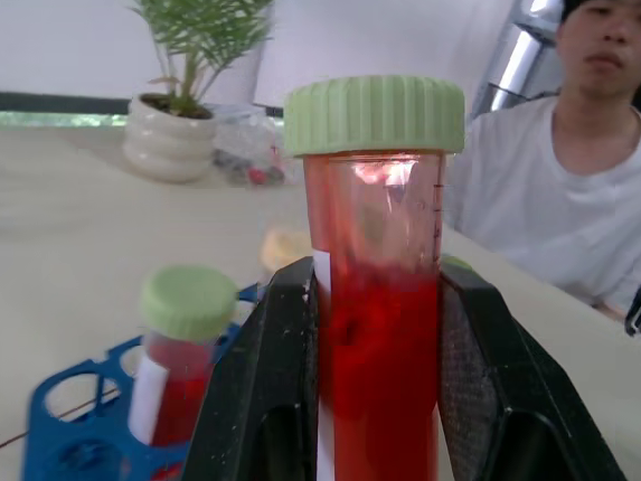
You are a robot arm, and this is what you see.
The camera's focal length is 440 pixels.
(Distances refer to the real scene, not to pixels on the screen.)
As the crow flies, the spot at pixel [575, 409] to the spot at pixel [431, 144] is 45mm.
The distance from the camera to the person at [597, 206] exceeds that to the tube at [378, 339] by 649mm.
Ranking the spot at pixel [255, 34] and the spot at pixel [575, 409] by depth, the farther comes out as the spot at pixel [255, 34].
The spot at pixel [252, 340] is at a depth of 69mm.
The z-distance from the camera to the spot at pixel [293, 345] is 66mm.
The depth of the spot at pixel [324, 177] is 79mm.
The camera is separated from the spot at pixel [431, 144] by 73mm.
